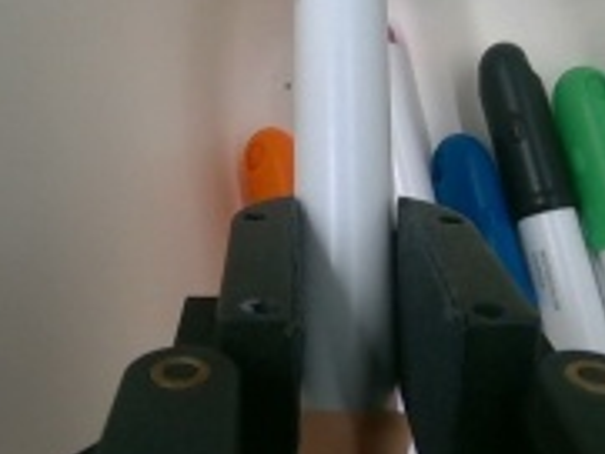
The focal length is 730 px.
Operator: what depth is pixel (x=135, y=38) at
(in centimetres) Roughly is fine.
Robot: Approximately 14 centimetres.
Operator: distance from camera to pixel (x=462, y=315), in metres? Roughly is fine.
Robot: It's roughly 0.07 metres from the lens.
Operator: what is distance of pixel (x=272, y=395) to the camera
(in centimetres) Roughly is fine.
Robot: I'd estimate 7 centimetres.
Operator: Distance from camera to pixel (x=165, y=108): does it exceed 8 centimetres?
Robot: yes
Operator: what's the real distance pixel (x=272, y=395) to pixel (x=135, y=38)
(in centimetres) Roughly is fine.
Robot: They're about 9 centimetres apart.
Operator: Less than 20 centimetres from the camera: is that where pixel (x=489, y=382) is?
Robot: yes
